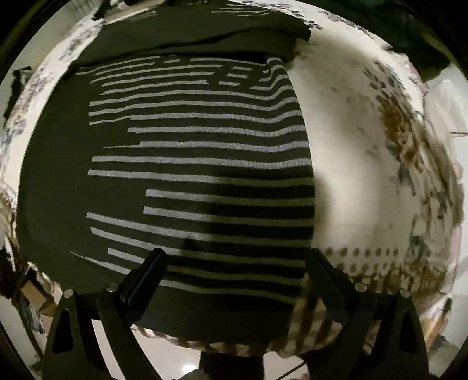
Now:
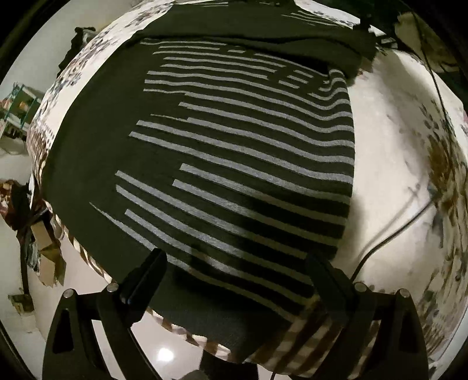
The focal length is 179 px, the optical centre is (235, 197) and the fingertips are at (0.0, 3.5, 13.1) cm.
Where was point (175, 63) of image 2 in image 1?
[114, 88]
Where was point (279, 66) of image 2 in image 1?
[217, 67]
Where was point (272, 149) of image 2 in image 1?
[227, 152]
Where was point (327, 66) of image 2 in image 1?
[263, 55]
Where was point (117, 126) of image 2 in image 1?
[74, 168]
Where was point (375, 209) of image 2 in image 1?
[340, 182]
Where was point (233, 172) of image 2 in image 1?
[196, 185]
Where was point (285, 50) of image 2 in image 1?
[220, 49]
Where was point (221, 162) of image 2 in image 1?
[182, 178]
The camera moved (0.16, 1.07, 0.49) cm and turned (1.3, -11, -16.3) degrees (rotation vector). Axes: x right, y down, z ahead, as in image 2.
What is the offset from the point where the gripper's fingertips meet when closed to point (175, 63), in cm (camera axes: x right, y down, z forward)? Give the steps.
Match in image 1: (114, 88)
Lens distortion: too large to triangulate
Depth ≈ 19.7 cm
Right of the camera ≈ -8.8 cm
Down from the camera ≈ -19.7 cm
Offset = (right, down, depth) − fingertips = (-8.8, -19.7, 19.7) − (0.0, 3.5, 13.1) = (-8.8, -23.2, 6.6) cm
Would the fingertips close on that exact spot? no
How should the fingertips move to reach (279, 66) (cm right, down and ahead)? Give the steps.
Match in image 1: (217, 67)
Lens distortion: too large to triangulate
Depth ≈ 17.8 cm
Right of the camera ≈ 5.6 cm
Down from the camera ≈ -16.7 cm
Offset = (right, down, depth) − fingertips = (5.6, -16.7, 17.8) − (0.0, 3.5, 13.1) = (5.6, -20.2, 4.7) cm
Would the fingertips close on that exact spot? no
